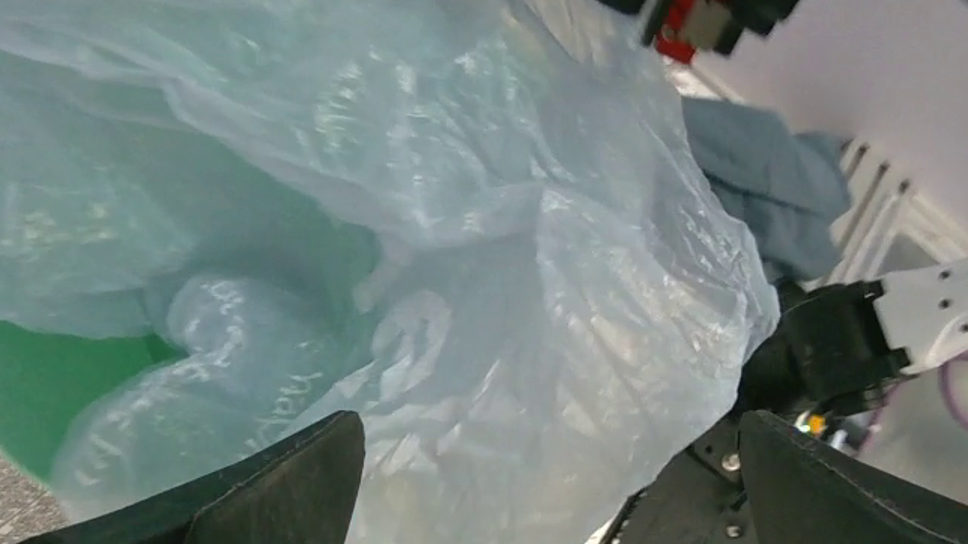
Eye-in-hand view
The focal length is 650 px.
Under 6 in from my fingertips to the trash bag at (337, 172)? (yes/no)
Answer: Yes
